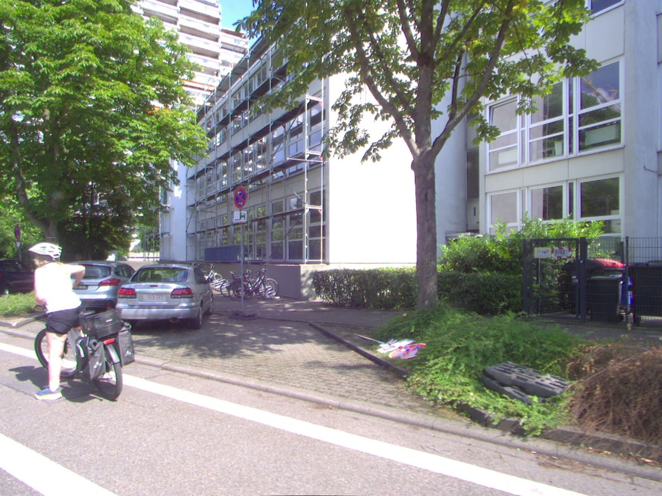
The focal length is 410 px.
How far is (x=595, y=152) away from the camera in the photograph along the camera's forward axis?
14.6m

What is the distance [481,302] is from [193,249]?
24.5m

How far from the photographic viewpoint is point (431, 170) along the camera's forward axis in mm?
7159

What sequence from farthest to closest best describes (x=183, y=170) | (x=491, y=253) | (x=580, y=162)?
(x=183, y=170) > (x=580, y=162) > (x=491, y=253)

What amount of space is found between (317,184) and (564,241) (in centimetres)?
929

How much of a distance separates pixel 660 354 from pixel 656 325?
3073mm

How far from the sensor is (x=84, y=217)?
67.8 feet

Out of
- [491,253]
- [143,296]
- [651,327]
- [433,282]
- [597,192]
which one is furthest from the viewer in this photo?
[597,192]

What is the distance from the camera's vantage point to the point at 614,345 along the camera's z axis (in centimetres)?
764

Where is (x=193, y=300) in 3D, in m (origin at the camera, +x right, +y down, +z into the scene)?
(-2.91, 1.06, 8.37)

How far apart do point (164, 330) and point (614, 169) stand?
14.7 meters

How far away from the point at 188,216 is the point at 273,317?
22080 millimetres

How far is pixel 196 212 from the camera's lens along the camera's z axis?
30853 mm

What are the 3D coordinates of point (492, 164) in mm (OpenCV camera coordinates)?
(7065, -3523, 18368)

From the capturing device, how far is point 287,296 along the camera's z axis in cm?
1570

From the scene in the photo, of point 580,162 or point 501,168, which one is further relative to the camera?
point 501,168

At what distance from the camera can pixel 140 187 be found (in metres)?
15.8

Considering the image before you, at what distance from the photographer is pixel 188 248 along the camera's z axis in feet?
100.0

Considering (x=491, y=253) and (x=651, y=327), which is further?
(x=491, y=253)

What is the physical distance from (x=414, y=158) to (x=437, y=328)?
2849mm

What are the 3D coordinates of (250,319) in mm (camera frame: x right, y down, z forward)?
(-2135, 1827, 10585)

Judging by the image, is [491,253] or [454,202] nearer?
[491,253]

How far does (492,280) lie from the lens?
10572 mm
